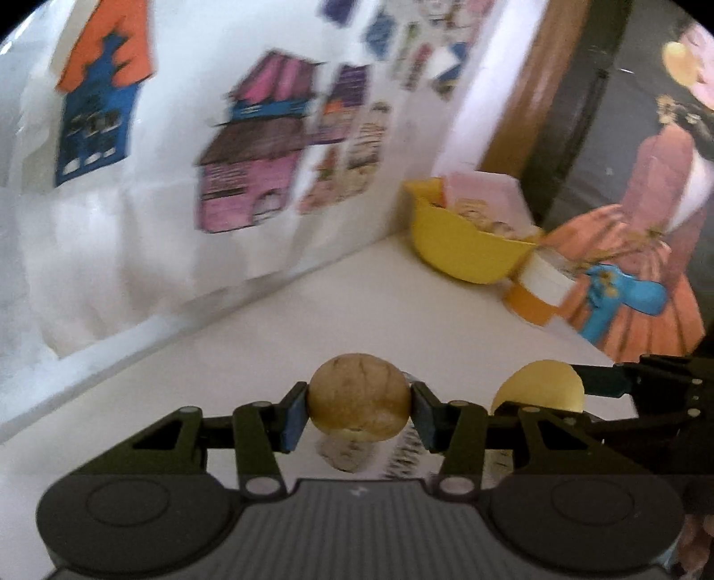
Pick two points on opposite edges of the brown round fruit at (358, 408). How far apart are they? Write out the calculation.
True size ≈ 3.7 cm
Endpoints: (357, 440), (360, 354)
Size in pixels = √((360 - 357)² + (440 - 354)²) = 86 px
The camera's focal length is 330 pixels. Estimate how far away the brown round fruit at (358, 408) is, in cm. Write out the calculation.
Depth = focal length × true size / size in pixels = 330 × 3.7 / 86 = 14.2 cm
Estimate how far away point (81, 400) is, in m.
0.132
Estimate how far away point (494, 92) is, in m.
0.452
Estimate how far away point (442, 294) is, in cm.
40.9
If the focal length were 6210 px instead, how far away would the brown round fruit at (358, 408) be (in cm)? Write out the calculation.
Depth = focal length × true size / size in pixels = 6210 × 3.7 / 86 = 267.2 cm
